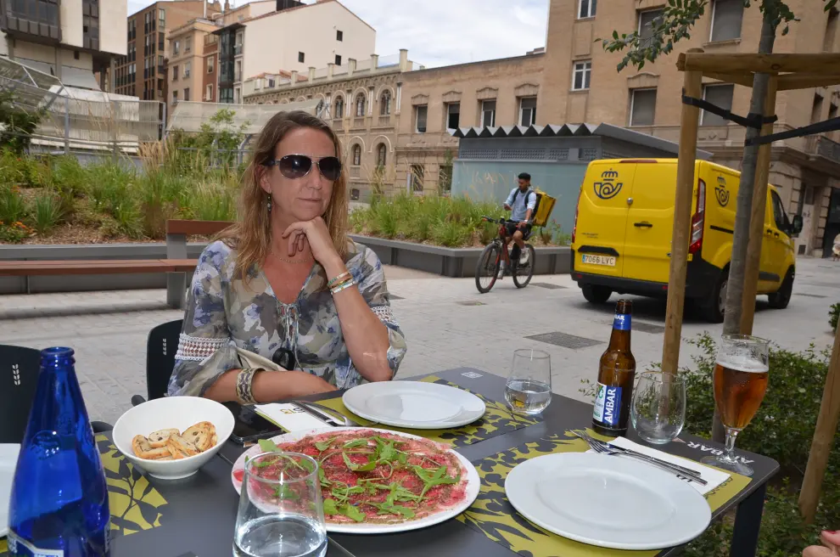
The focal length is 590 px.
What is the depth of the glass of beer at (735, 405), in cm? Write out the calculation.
Endpoints: (747, 335), (725, 469)
Actual span ≈ 35.5 cm
Span in the image = √((747 − 725)² + (469 − 335)²) = 136 px
Depth = focal length × actual span / span in the image = 590 × 35.5 / 136 = 154.0 cm
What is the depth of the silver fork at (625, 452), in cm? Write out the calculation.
Endpoints: (577, 436), (707, 482)
Actual span ≈ 33.1 cm
Span in the image = √((707 − 577)² + (482 − 436)²) = 138 px
Depth = focal length × actual span / span in the image = 590 × 33.1 / 138 = 141.5 cm
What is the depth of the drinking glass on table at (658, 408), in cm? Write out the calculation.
Endpoints: (658, 371), (658, 444)
Actual span ≈ 18.9 cm
Span in the image = 444 − 371 = 73 px
Depth = focal length × actual span / span in the image = 590 × 18.9 / 73 = 152.8 cm
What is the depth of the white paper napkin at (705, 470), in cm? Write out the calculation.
Endpoints: (607, 442), (725, 481)
Actual span ≈ 30.0 cm
Span in the image = √((725 − 607)² + (481 − 442)²) = 124 px
Depth = focal length × actual span / span in the image = 590 × 30.0 / 124 = 142.7 cm
